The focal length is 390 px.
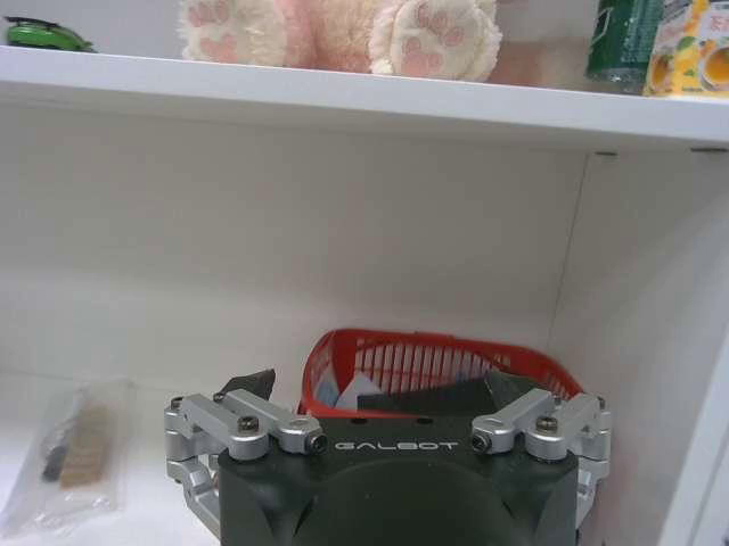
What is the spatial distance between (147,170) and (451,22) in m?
0.317

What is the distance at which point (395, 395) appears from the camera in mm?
389

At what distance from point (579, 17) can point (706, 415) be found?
0.295 metres

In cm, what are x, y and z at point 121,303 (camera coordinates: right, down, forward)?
(-24.9, 4.7, 40.5)

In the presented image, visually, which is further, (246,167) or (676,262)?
(246,167)

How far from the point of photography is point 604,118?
0.166 m

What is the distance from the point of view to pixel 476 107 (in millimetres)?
168

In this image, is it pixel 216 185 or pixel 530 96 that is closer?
pixel 530 96

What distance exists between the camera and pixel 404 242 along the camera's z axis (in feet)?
1.229

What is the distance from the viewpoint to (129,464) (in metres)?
0.379

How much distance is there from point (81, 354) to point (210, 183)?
241 millimetres

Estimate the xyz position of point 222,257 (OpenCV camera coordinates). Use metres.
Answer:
(-0.137, 0.000, 0.388)

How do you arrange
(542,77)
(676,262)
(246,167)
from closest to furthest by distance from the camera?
(676,262), (542,77), (246,167)

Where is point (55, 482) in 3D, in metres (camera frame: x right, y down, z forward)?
(-0.274, 0.201, 0.349)

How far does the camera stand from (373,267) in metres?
0.382

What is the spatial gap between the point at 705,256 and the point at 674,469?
12.9cm

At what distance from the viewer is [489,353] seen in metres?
0.394

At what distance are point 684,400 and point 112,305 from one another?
19.06 inches

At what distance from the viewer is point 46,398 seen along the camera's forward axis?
0.435m

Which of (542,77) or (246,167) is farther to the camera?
(246,167)

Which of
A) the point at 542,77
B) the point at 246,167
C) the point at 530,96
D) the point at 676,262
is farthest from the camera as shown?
the point at 246,167

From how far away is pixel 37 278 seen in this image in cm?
40.5

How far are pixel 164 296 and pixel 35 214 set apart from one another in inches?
5.89
